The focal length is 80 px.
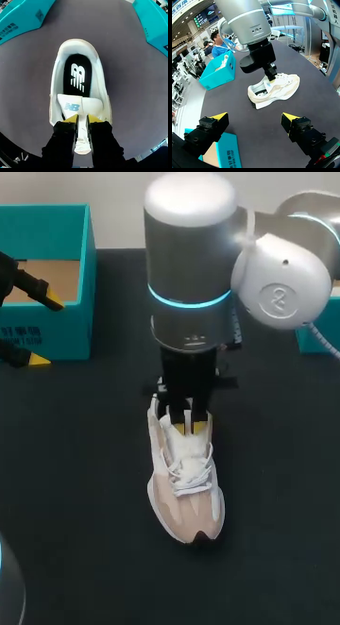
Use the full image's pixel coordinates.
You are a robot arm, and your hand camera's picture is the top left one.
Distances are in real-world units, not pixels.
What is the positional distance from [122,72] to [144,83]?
0.104 m

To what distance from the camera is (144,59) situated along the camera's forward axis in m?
0.196

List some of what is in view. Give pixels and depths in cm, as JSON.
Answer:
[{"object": "white tongue", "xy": [80, 106], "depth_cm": 10.4}, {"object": "black insole", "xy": [77, 74], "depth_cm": 15.5}, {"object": "shoe", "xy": [55, 88], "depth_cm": 11.7}]

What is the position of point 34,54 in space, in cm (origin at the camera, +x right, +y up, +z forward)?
(-15.8, 9.8, 19.2)

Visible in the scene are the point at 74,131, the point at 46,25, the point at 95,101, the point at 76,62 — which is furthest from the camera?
the point at 46,25

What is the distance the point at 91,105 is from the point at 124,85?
5.78 inches

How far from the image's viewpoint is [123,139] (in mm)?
213

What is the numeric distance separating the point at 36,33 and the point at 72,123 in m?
0.296

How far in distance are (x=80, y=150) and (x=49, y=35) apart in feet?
1.050

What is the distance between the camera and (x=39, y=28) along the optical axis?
0.609 ft

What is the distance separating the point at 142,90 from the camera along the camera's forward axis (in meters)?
0.202

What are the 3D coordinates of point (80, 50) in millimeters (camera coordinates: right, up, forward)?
(-4, 41, 87)

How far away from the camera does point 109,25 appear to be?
18.8cm

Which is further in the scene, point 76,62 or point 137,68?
point 137,68

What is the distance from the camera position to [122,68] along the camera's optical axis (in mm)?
197

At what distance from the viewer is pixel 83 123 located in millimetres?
109

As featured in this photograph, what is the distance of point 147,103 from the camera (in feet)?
0.672

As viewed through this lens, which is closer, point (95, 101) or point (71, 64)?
point (95, 101)
